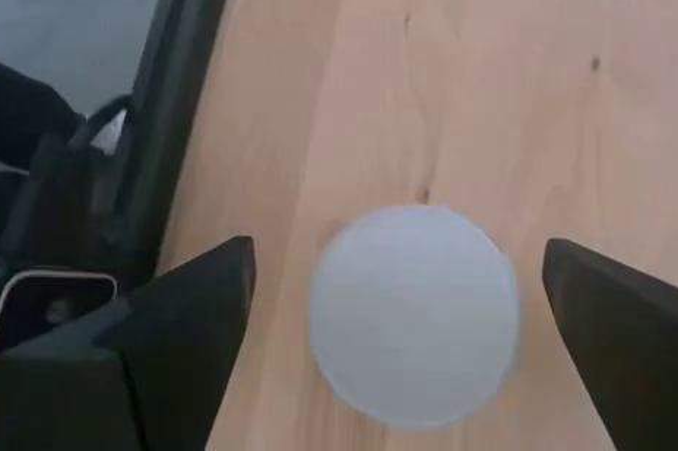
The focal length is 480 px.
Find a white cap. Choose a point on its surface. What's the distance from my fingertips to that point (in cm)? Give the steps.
Where the fingertips would meet: pixel (401, 266), depth ≈ 10.9 cm
White cap: pixel (417, 313), depth ≈ 10.0 cm
Forward = object depth - fingertip depth = 10.0 - 10.9 = -0.9 cm
Right of the fingertips ≈ 0.2 cm
Down from the fingertips ≈ 0.8 cm
Distance = sqrt(forward^2 + right^2 + down^2) = sqrt((-0.9)^2 + 0.2^2 + 0.8^2) = 1.2 cm
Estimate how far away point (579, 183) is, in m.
0.160
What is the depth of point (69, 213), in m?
0.157
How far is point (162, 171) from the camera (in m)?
0.181
